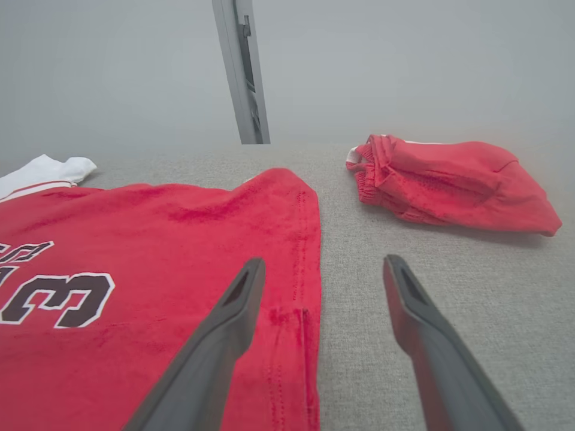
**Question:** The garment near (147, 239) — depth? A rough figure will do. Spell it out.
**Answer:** twenty-five centimetres

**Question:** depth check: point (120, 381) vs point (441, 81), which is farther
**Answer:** point (441, 81)

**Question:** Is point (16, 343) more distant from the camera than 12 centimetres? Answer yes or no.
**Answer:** yes

